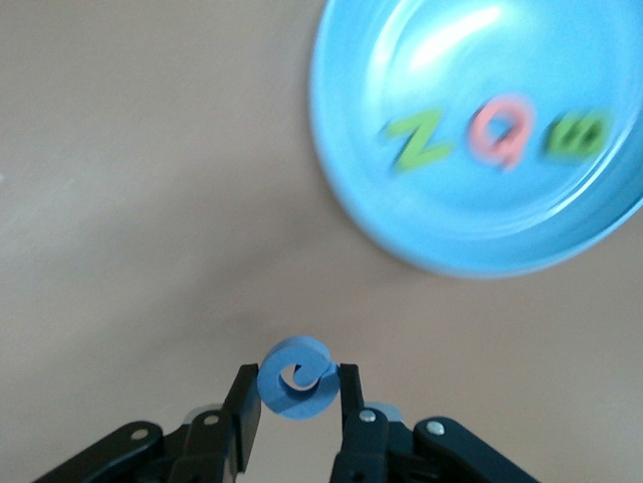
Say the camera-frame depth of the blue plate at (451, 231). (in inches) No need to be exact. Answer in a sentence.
Seen from the camera, the blue plate at (451, 231) lies at a depth of 9 in.
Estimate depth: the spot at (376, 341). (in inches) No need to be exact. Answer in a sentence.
The spot at (376, 341) lies at roughly 10 in from the camera.
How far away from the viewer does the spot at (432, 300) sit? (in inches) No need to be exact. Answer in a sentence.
Seen from the camera, the spot at (432, 300) lies at a depth of 10 in.
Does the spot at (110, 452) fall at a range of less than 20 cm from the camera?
Yes
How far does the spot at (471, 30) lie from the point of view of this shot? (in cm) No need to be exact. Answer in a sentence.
From where the picture was taken, the spot at (471, 30) is about 20 cm away.
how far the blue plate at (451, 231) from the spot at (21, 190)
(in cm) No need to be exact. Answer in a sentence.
The distance of the blue plate at (451, 231) from the spot at (21, 190) is about 26 cm.
